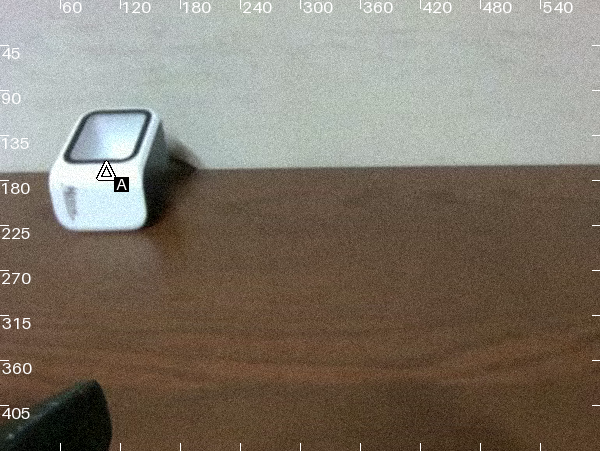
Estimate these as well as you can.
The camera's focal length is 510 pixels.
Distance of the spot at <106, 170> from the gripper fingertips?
Around 0.437 m.
